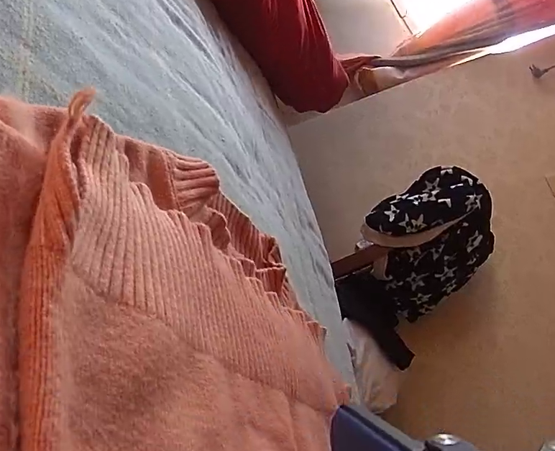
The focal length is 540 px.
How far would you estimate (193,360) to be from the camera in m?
0.219

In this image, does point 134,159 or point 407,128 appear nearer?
point 134,159

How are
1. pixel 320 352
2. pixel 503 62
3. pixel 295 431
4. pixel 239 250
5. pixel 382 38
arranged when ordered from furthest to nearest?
pixel 382 38 > pixel 503 62 > pixel 320 352 > pixel 239 250 > pixel 295 431

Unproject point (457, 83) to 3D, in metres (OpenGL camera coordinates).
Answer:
(0.737, 0.566, -2.020)

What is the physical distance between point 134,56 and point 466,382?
1.592 meters

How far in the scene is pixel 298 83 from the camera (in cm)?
103.6

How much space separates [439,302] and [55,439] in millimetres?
1757

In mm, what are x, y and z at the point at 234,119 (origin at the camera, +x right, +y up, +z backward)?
(-44, 114, -568)

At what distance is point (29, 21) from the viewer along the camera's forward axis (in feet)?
0.755

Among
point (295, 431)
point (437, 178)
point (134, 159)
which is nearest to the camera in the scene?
point (134, 159)

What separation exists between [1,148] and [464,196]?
4.651 ft

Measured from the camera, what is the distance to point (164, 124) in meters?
0.352

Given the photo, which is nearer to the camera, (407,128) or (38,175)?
(38,175)

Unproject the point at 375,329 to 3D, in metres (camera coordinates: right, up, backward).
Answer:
(0.271, -0.273, -1.421)

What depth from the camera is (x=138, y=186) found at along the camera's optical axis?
25.5 cm

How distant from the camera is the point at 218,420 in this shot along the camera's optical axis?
21.4 cm

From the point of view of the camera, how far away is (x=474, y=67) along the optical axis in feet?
6.606

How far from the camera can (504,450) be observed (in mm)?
1514

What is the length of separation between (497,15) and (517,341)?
1.241 m

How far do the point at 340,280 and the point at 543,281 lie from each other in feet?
2.432

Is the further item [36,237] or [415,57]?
[415,57]

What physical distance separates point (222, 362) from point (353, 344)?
3.734 feet

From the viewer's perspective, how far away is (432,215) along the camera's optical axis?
141.1cm
